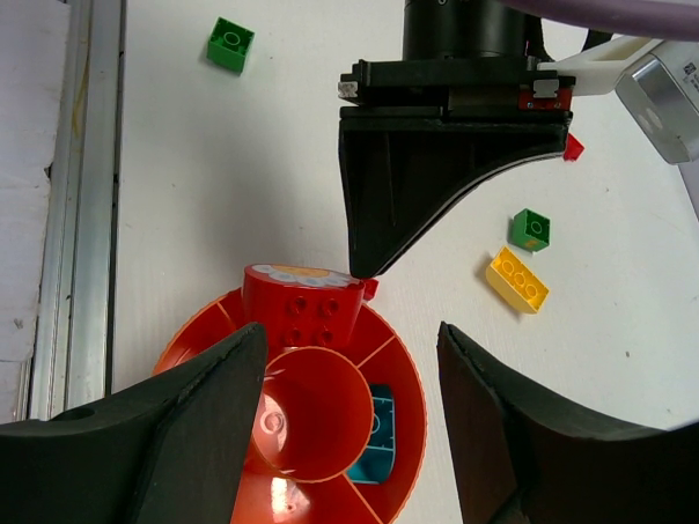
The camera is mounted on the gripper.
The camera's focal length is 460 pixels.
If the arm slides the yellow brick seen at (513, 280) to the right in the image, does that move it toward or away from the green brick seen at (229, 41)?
away from
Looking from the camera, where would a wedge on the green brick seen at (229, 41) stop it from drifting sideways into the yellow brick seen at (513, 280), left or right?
right
